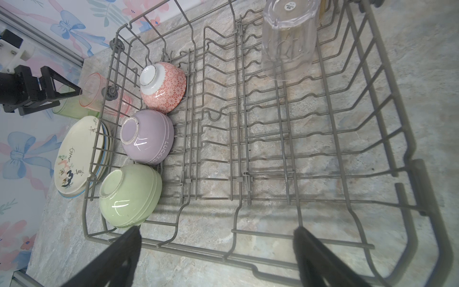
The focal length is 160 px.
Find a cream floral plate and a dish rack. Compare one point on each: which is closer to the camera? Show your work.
Cream floral plate: at (75, 151), depth ≈ 46.1 cm
Dish rack: at (297, 152), depth ≈ 24.6 cm
Comparison: 24.6 < 46.1
Answer: dish rack
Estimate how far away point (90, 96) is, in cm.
37.6
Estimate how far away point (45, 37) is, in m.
0.580
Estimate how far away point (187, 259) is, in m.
0.284
